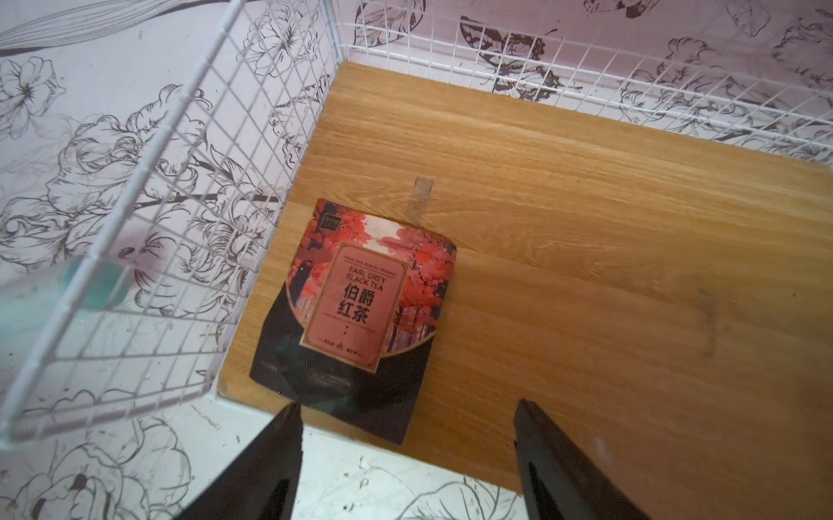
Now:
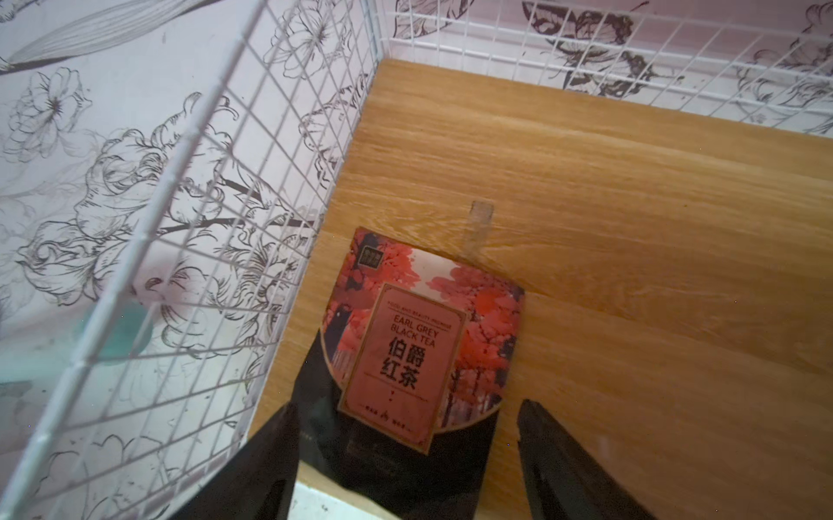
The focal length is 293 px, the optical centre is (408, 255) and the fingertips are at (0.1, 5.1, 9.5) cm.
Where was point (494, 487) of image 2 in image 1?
[427, 399]
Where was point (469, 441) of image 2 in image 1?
[408, 362]
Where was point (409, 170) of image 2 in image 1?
[364, 153]
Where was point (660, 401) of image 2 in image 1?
[556, 326]
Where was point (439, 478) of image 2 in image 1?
[383, 391]
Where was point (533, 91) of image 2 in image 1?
[466, 92]
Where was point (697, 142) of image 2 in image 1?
[587, 134]
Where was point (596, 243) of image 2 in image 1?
[512, 209]
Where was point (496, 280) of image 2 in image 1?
[433, 238]
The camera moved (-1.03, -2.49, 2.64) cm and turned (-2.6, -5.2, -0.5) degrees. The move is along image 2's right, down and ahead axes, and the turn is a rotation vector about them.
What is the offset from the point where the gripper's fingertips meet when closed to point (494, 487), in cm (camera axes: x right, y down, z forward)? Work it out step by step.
Match in image 1: (427, 399)
Lens distortion: small
Corrected for the turn = (427, 399) rotated by (2.6, 5.2, 0.5) degrees = (452, 384)
Shift in y = 384 - 487 = -103 px
Pixels from centre = 384 - 255 = 129 px
Depth = (focal length · move down - pixels from centre · move ahead) / shift = (293 · (-2.49) - 129 · 2.64) / (-103) = (-729.57 - 340.56) / (-103) = -1070.13 / (-103) = 10.4 cm
Right of the camera ≈ 3.0 cm
Down from the camera ≈ 7.7 cm
From the fingertips = (right, down, depth) - fingertips = (3.0, 7.7, 10.4) - (0.1, 5.1, 9.5) = (2.9, 2.6, 0.9) cm
Is that point where the fingertips would close? no
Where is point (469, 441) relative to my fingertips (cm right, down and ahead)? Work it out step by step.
Match in image 1: (408, 362)
Lens distortion: small
Corrected for the turn = (408, 362) rotated by (2.6, 5.2, 0.5) degrees = (434, 348)
Shift in y = 348 - 441 = -93 px
Pixels from centre = 348 - 255 = 93 px
Depth = (focal length · move down - pixels from centre · move ahead) / shift = (293 · (-2.49) - 93 · 2.64) / (-93) = (-729.57 - 245.52) / (-93) = -975.09 / (-93) = 10.5 cm
Right of the camera ≈ 2.2 cm
Down from the camera ≈ 6.3 cm
From the fingertips = (right, down, depth) - fingertips = (2.2, 6.3, 10.5) - (0.1, 5.1, 9.5) = (2.1, 1.2, 1.0) cm
Is that point where the fingertips would close? maybe
